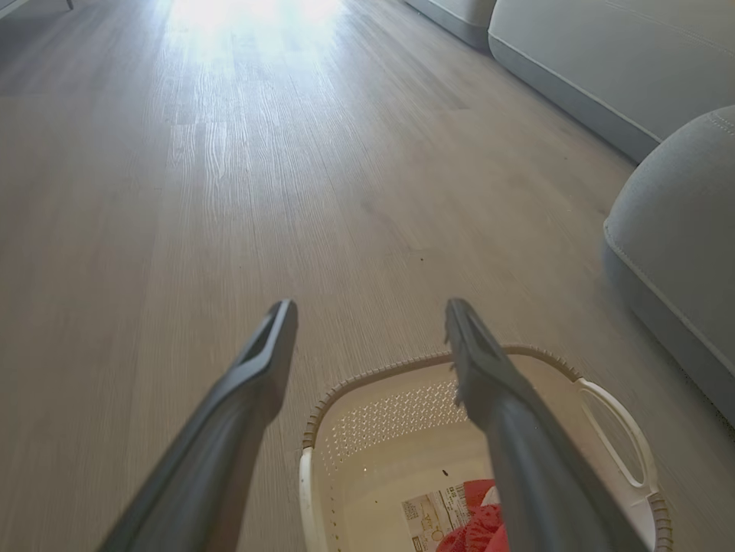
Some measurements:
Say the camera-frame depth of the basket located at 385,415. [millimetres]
Roughly 418 mm
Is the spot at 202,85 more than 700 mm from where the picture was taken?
Yes
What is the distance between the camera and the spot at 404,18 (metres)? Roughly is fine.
Roughly 1.91 m
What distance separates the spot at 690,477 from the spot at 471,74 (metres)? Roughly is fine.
Roughly 1.41 m
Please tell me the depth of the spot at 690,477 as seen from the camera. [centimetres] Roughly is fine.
Roughly 46 cm
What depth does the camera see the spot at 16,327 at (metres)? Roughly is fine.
Roughly 0.58 m
